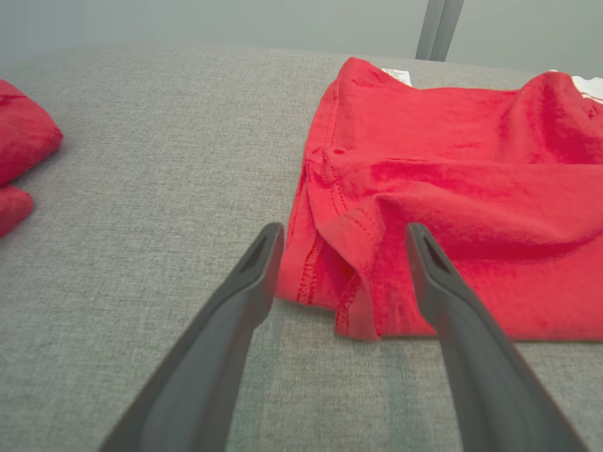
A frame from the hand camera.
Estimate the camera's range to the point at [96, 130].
Around 20.9 centimeters.
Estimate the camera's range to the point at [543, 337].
Around 11.9 centimeters.
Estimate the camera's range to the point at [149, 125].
Around 21.2 centimeters.
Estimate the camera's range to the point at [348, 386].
Around 11.3 centimeters.
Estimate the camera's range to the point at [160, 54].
Around 29.2 centimeters.
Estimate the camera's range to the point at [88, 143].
Around 20.0 centimeters.
